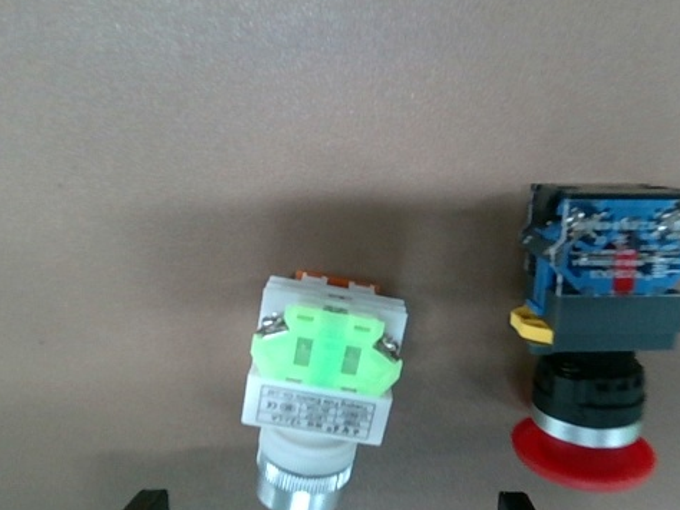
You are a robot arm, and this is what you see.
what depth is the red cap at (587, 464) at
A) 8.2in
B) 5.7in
B)
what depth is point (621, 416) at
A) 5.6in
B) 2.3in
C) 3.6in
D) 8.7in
A)
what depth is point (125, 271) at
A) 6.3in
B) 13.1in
A)
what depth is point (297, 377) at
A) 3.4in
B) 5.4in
B)
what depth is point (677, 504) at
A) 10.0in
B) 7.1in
B)
